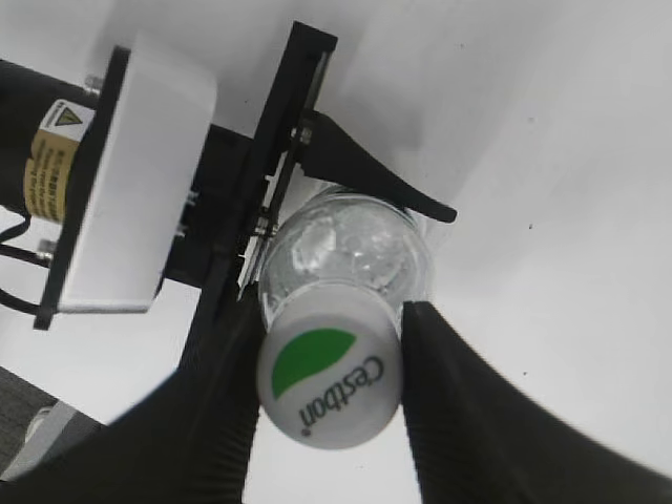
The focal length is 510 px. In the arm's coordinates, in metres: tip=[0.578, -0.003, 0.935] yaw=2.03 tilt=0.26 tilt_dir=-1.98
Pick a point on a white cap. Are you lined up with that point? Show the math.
White cap: pixel (327, 378)
Spot straight below the gripper: (333, 341)
Offset right in the image: about 0.001 m
Offset up in the image: about 0.000 m
Image right, in the arm's axes = (cos(yaw), sin(yaw)) = (cos(2.03), sin(2.03)) = (-0.443, 0.896)
Image up, in the arm's axes = (-sin(yaw), cos(yaw)) = (-0.896, -0.443)
Move = offset right * image right + offset up * image up = 0.001 * (-0.443, 0.896) + 0.000 * (-0.896, -0.443) = (0.000, 0.001) m
Target = tip + move = (0.578, -0.003) + (0.000, 0.001) = (0.578, -0.002) m
Length of the move = sqrt(0.000^2 + 0.001^2) = 0.001 m
Lined up (within 0.02 m)? 0.001 < 0.02, so yes
